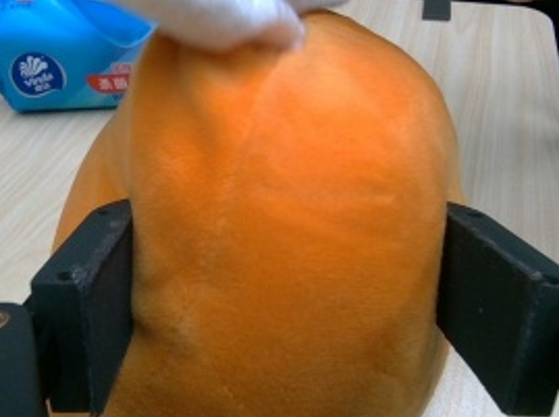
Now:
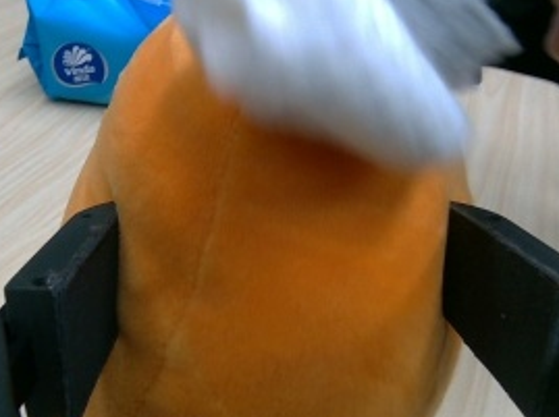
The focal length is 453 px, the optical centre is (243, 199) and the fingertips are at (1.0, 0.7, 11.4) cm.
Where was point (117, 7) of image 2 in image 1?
[62, 10]
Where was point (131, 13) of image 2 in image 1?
[77, 13]
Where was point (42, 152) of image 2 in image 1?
[16, 166]
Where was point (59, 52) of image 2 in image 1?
[15, 65]
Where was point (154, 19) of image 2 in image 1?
[100, 15]
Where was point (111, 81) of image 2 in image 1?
[72, 85]
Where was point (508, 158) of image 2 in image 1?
[483, 84]
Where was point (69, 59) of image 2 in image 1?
[26, 70]
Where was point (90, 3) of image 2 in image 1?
[34, 10]
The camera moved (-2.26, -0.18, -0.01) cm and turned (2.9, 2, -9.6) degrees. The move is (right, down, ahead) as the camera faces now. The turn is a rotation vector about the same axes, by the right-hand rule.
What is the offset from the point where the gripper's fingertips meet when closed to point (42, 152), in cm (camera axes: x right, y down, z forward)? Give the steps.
Match in image 1: (16, 166)
Lens distortion: small
Without the rotation = (16, 166) rotated by (-2.9, -2, 9.6) degrees = (4, 149)
Disparity in x = 4 - 42 = -38 px
Pixels from centre = 4 - 243 = -239 px
Depth = (focal length · move right - pixels from centre · move ahead) / disparity = (453 · (-2.26) - (-239) · (-0.01)) / (-38) = (-1023.78 - 2.39) / (-38) = -1026.17 / (-38) = 27.0 cm
Right of the camera = (x - centre x) · depth / focal length = (42 - 243) · 27.0 / 453 = -12.0 cm
Down from the camera = (y - centre y) · depth / focal length = (152 - 199) · 27.0 / 453 = -2.8 cm
Offset = (right, down, depth) - fingertips = (-12.0, -2.8, 27.0) - (1.0, 0.7, 11.4) = (-13.0, -3.5, 15.6) cm
Would the fingertips close on that exact spot? no
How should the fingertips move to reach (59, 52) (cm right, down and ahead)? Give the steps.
Match in image 1: (15, 65)
Lens distortion: small
Without the rotation = (15, 65) rotated by (-2.9, -2, 9.6) degrees = (23, 50)
Disparity in x = 23 - 59 = -36 px
Pixels from centre = 23 - 243 = -220 px
Depth = (focal length · move right - pixels from centre · move ahead) / disparity = (453 · (-2.26) - (-220) · (-0.01)) / (-36) = (-1023.78 - 2.2) / (-36) = -1025.98 / (-36) = 28.5 cm
Right of the camera ≈ -11.7 cm
Down from the camera ≈ -9.4 cm
Offset = (right, down, depth) - fingertips = (-11.7, -9.4, 28.5) - (1.0, 0.7, 11.4) = (-12.7, -10.1, 17.1) cm
Would the fingertips close on that exact spot? no
